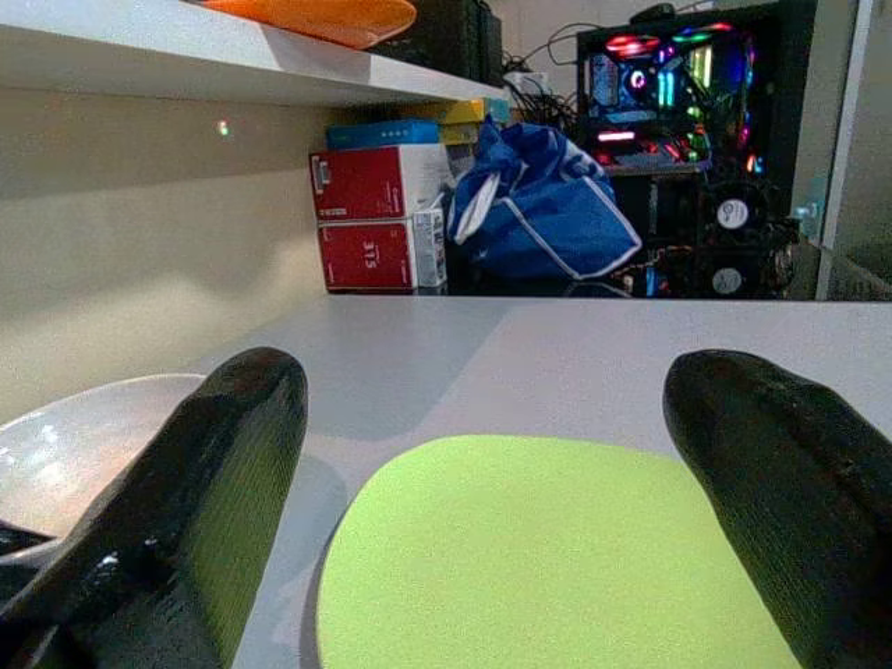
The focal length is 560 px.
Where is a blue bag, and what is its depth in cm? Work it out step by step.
Location: (534, 215)
Opposite edges: (455, 197), (616, 207)
Apparent size = sqrt((616 - 455)^2 + (207 - 197)^2) = 161 px
Actual size: about 22.5 cm
Distance = focal length * actual size / apparent size = 560 * 22.5 / 161 = 78.3 cm
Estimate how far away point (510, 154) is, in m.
0.80
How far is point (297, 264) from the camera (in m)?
0.80
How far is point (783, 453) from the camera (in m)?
0.07
